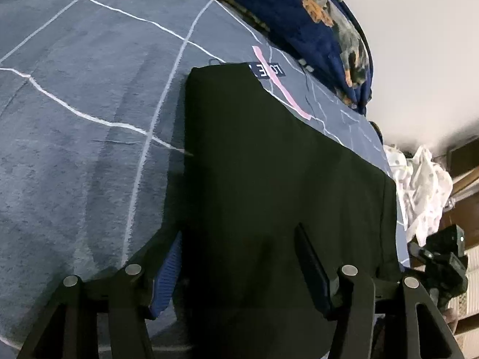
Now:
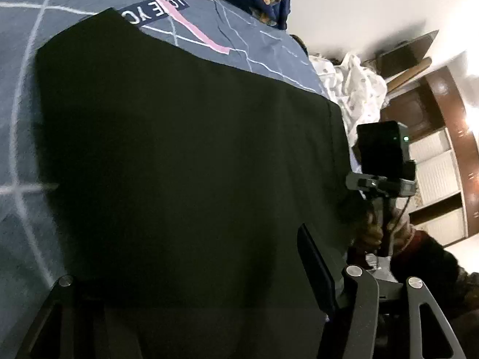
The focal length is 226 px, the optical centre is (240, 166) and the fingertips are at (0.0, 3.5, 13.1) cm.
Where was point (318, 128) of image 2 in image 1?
[372, 190]
